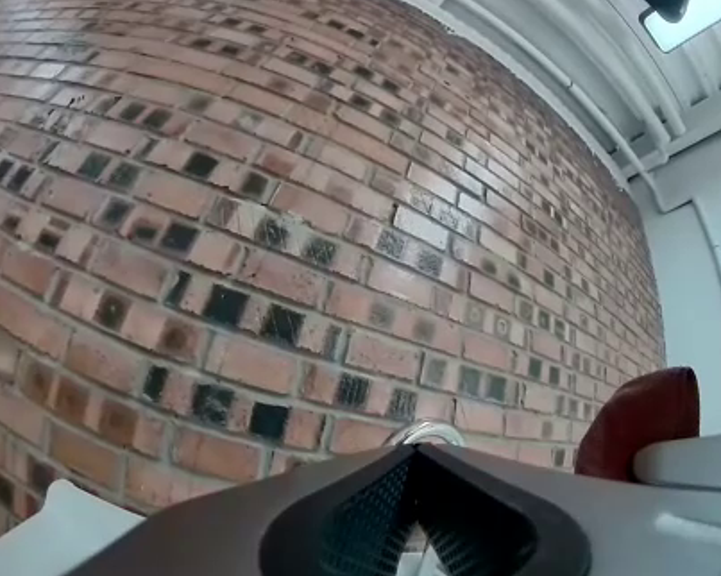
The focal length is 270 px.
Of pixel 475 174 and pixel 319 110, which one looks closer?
pixel 319 110

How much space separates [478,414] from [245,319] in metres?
0.398

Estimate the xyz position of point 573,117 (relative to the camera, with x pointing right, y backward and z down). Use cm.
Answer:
(114.5, -112.3, -102.2)

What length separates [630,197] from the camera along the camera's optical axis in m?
1.176

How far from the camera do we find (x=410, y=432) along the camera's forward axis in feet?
0.891

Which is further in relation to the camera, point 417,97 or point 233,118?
point 417,97

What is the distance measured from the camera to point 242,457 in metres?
0.291

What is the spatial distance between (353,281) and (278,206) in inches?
6.34

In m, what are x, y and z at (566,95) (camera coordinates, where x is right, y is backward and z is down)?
(1.206, -1.214, -1.260)

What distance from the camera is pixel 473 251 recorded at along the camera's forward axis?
1.665ft

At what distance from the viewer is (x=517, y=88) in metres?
0.901

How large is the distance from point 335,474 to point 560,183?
1060 millimetres

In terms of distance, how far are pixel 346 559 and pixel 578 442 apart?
0.733m

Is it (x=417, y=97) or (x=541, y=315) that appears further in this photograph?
(x=417, y=97)

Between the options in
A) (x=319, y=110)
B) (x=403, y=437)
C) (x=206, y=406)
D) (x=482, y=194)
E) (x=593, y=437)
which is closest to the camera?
(x=593, y=437)

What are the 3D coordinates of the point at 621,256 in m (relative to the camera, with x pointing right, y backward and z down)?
(1.077, -0.819, -0.166)

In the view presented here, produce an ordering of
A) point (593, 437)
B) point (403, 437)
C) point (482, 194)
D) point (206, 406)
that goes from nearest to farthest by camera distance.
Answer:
point (593, 437) < point (403, 437) < point (206, 406) < point (482, 194)

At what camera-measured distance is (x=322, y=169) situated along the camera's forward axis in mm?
452

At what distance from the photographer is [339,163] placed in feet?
1.525

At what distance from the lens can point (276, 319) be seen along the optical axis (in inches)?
14.10

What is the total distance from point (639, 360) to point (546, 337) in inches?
26.53

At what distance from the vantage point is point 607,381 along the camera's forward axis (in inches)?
22.03

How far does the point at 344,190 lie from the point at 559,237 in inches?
24.52
